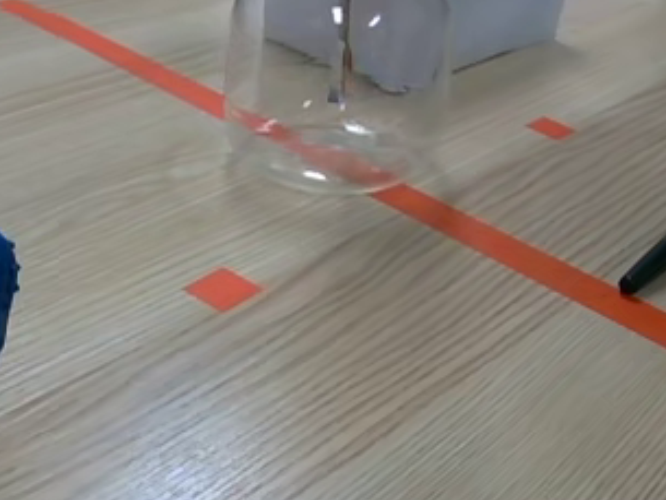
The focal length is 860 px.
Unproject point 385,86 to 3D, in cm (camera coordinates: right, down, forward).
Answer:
(2.0, -6.3, 33.8)

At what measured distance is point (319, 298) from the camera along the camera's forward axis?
0.30 metres

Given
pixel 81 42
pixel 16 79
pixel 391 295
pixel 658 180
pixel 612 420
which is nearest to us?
pixel 612 420

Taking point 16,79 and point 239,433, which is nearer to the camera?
point 239,433

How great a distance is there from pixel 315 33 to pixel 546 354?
14.6cm

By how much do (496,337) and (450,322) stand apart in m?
0.02

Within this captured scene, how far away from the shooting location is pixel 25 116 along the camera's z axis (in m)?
0.40

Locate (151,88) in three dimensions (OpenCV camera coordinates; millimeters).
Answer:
(-93, -83, 437)

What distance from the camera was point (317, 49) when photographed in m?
0.33

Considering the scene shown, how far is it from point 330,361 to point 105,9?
352 millimetres

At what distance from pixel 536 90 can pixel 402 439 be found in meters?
0.29

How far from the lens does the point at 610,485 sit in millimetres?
238

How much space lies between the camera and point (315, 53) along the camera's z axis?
1.084ft

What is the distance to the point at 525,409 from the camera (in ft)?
0.85

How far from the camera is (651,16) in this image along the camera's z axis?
61.4 centimetres

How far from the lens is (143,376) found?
25.6 centimetres

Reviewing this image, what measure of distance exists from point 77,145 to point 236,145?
76 millimetres

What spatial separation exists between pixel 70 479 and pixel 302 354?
3.29 inches

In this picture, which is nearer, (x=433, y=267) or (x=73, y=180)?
(x=433, y=267)

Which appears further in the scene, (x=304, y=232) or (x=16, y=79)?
(x=16, y=79)

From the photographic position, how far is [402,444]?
24.3 cm

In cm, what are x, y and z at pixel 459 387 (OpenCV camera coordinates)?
(3.9, 4.2, 26.6)

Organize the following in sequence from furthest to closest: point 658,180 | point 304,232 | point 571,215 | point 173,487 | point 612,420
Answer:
point 658,180, point 571,215, point 304,232, point 612,420, point 173,487
